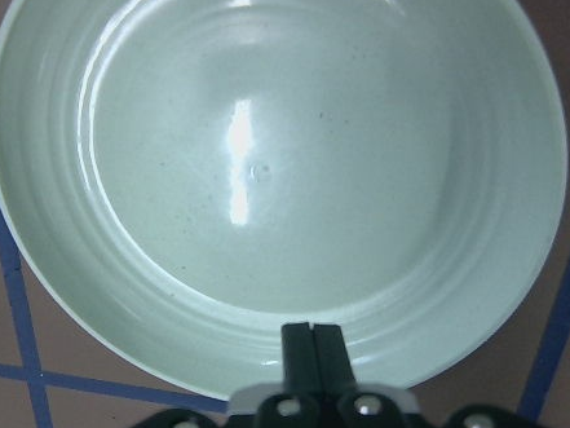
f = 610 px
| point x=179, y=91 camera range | 21cm |
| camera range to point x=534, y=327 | 25cm |
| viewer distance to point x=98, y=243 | 25cm |
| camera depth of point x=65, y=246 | 24cm |
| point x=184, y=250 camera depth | 25cm |
